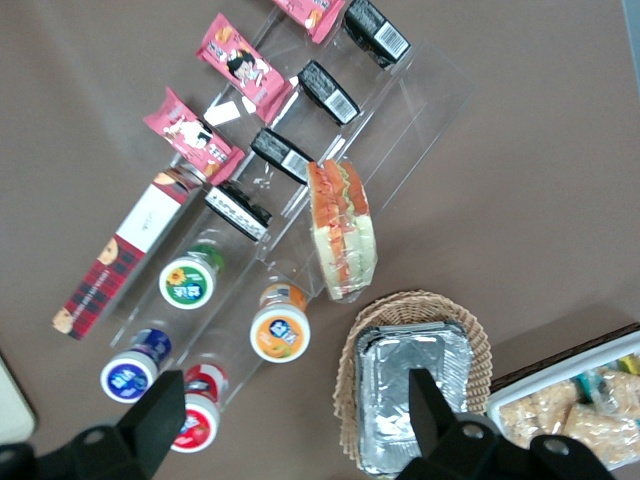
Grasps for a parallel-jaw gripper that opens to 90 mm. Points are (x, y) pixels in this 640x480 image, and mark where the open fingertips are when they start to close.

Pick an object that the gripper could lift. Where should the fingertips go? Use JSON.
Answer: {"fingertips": [[305, 253], [384, 242]]}

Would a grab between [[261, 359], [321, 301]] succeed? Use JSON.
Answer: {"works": true}

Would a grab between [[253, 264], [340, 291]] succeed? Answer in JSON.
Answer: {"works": false, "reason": "misses"}

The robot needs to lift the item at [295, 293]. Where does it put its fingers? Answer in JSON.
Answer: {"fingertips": [[244, 319], [319, 325]]}

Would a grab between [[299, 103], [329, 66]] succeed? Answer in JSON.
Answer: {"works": true}

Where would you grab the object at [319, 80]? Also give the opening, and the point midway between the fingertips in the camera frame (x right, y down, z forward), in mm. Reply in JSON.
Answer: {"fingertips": [[312, 114], [344, 81]], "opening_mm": 50, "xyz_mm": [4, -158, 426]}

